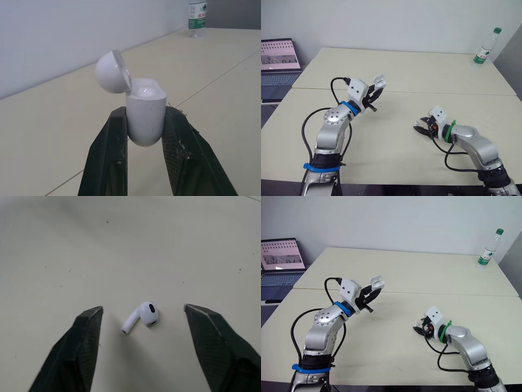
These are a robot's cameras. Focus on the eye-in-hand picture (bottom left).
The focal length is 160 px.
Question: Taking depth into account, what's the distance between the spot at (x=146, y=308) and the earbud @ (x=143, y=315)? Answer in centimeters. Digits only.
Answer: 0.5

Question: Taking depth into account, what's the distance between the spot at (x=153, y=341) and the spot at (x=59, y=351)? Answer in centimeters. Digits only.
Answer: 6.4

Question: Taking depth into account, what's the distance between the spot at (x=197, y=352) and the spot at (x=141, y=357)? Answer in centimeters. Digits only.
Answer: 3.6

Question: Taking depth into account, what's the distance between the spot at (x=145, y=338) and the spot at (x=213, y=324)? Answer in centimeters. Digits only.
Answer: 5.1

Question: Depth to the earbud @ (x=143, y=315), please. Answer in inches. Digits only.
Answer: 4.2

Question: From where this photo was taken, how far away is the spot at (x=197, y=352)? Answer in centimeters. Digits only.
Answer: 8.4

